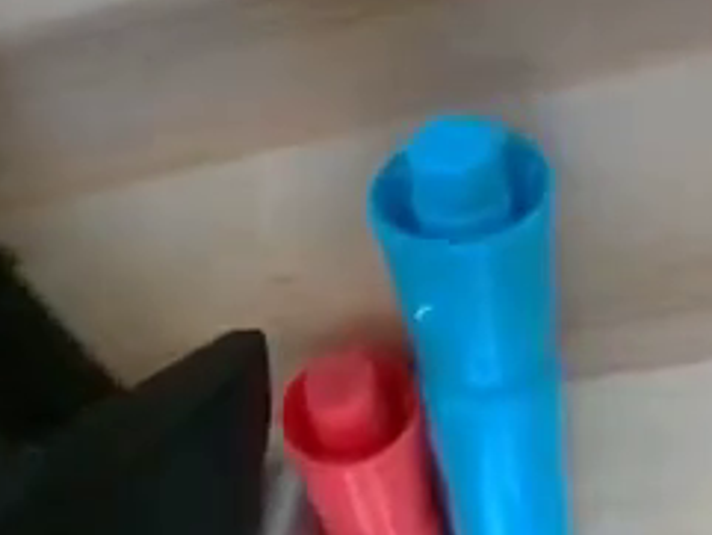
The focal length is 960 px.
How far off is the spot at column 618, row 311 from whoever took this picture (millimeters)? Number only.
116
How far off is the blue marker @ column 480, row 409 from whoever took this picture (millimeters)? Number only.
107
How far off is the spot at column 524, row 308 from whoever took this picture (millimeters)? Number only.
98
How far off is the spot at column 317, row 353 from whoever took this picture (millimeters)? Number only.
130
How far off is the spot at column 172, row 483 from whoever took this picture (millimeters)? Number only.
80
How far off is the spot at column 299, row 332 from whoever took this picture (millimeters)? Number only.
127
